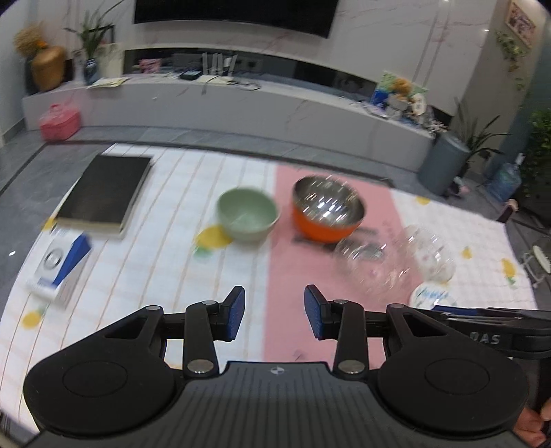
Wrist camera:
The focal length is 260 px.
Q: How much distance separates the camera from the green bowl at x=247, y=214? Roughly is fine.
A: About 42 centimeters.
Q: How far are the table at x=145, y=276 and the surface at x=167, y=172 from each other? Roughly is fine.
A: About 25 centimeters.
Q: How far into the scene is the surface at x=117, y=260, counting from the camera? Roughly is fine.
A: About 33 centimeters.
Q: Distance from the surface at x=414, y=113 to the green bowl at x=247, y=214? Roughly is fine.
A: About 164 centimeters.
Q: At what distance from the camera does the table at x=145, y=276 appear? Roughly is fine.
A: About 32 centimeters.
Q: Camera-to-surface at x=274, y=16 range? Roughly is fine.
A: About 107 centimeters.
